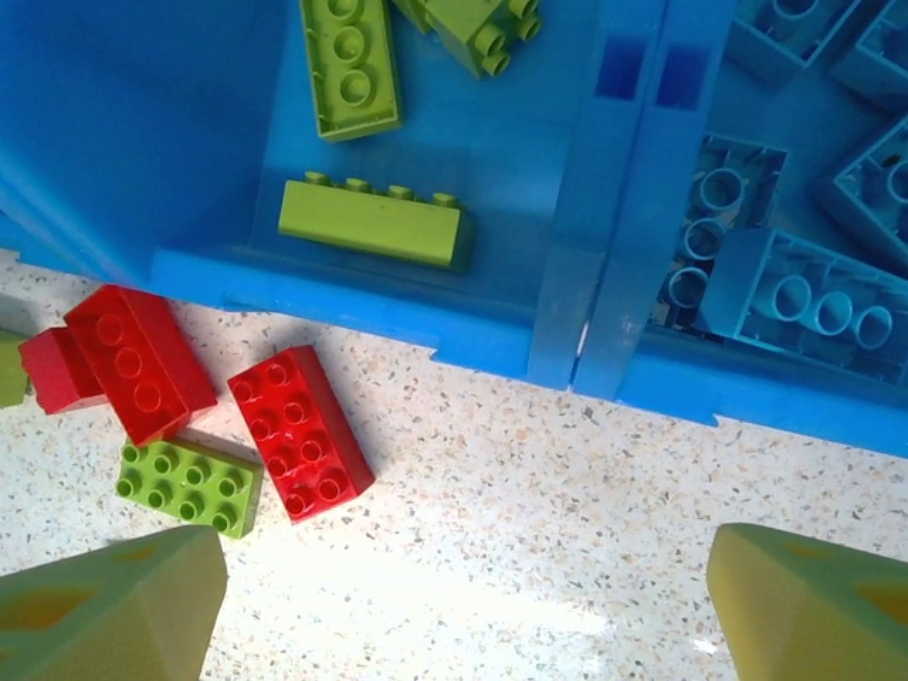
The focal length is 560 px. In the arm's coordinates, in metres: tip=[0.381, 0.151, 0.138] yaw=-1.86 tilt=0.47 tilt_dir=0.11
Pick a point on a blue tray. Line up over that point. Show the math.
Blue tray: pixel (426, 307)
Spot straight below the gripper: (523, 425)
Error right in the image ≈ -0.025 m
Error up in the image ≈ 0.044 m
Image right, in the arm's axes = (cos(yaw), sin(yaw)) = (cos(-1.86), sin(-1.86)) = (-0.285, -0.958)
Image up, in the arm's axes = (-sin(yaw), cos(yaw)) = (0.958, -0.285)
Move = error right × image right + error up × image up = -0.025 × (-0.285, -0.958) + 0.044 × (0.958, -0.285) = (0.049, 0.011) m
Target = tip + move = (0.381, 0.151) + (0.049, 0.011) = (0.430, 0.162) m
Length of the move = √(0.049² + 0.011²) = 0.050 m
Lined up to begin with (within 0.02 m)? 0.050 ≥ 0.02, so no
